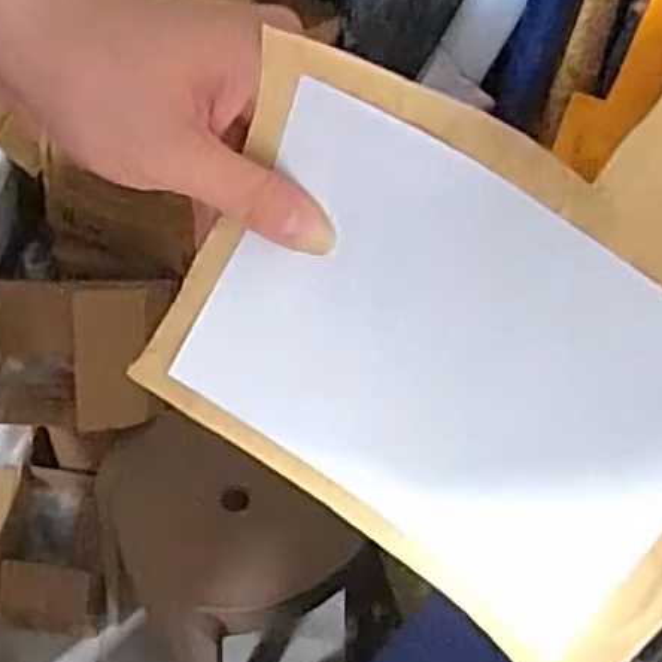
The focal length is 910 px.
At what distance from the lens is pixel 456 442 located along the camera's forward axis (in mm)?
304

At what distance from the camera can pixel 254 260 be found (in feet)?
1.04

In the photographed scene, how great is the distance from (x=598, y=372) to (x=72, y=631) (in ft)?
3.93

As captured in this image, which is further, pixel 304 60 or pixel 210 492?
pixel 210 492

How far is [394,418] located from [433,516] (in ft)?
0.12

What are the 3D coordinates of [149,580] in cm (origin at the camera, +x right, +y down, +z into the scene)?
(-18.4, 25.4, 92.9)

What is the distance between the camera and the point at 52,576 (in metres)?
1.24

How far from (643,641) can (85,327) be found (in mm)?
796

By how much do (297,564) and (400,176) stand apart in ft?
2.33

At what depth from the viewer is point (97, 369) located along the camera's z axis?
3.210ft

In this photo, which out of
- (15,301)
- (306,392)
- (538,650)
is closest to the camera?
(538,650)

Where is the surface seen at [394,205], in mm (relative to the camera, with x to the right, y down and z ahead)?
(20, -40, 292)

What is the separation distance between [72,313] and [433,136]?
76.0 cm

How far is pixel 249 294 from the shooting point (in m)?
0.32

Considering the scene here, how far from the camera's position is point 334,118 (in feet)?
0.93

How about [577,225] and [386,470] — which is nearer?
[577,225]

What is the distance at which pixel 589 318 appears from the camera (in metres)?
0.27

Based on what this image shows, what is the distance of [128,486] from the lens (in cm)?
100.2

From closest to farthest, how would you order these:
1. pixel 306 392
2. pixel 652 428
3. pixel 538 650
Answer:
pixel 652 428 < pixel 538 650 < pixel 306 392

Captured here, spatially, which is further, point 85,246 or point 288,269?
point 85,246

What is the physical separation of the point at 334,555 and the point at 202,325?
65.1 centimetres

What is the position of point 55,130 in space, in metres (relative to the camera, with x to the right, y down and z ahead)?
(-0.081, -0.059, 0.273)

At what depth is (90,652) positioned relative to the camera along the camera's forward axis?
127.0 cm
